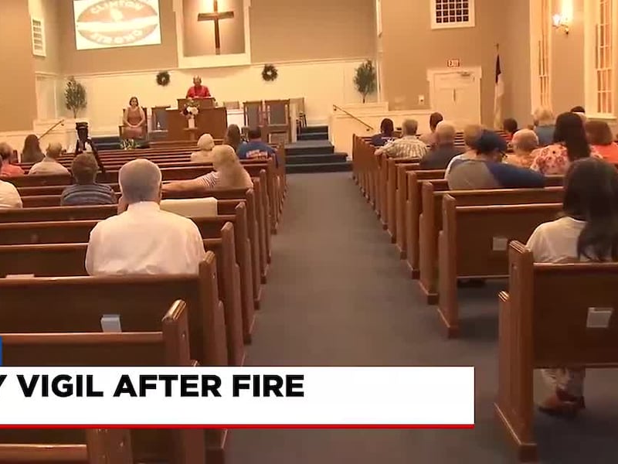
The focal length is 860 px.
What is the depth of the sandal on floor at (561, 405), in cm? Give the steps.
Edges: (539, 402), (585, 408)
True span ≈ 16.7 cm
Span in the image = sqrt((585 - 539)^2 + (408 - 402)^2) = 46 px
Depth = focal length * true span / span in the image = 860 * 16.7 / 46 = 312.2 cm
